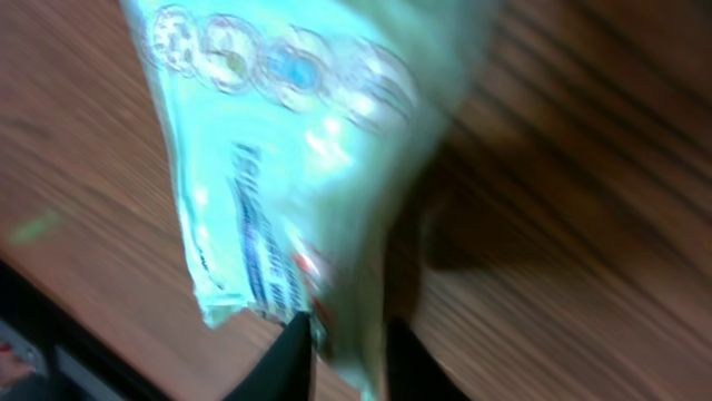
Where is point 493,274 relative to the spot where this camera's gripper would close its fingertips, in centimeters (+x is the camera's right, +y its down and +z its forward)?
(3.8, -1.4, 0.3)

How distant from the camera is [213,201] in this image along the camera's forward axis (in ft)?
0.281

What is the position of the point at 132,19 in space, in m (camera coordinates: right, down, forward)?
(-0.067, -0.054, 0.108)

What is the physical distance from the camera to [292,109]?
0.224 feet

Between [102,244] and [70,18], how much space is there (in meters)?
0.132

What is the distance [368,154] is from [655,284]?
0.071 m

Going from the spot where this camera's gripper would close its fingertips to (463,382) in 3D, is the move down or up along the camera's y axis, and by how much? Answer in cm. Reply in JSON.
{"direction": "down", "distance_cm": 3.0}

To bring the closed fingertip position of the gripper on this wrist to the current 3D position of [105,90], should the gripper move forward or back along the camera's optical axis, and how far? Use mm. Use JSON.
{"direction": "forward", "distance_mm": 37}

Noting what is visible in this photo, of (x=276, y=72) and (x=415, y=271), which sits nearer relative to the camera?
(x=276, y=72)

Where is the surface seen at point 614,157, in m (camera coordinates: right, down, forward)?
(0.052, -0.008, 0.071)

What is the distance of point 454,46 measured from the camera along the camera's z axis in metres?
0.064

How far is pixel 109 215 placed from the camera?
0.603 feet

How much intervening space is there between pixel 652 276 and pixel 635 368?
31mm

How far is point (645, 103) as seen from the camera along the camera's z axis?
6.5 centimetres

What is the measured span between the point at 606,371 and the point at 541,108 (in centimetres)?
7.7

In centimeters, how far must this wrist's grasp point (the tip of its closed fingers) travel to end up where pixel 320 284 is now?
2.3

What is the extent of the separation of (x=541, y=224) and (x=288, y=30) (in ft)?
0.229

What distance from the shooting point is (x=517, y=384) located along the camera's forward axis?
0.116 metres

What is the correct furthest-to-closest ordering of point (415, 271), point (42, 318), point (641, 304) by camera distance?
point (42, 318) > point (415, 271) > point (641, 304)

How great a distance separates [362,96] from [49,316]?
34.4 cm

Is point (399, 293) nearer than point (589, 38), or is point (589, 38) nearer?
point (589, 38)

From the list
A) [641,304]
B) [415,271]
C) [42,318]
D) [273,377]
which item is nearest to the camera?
[273,377]

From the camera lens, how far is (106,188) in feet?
0.558

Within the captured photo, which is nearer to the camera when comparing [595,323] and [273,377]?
[273,377]

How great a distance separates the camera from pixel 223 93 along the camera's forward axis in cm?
7.3

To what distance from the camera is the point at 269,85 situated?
68 mm

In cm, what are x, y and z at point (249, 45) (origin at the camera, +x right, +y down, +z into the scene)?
(-1.9, -2.9, 6.7)
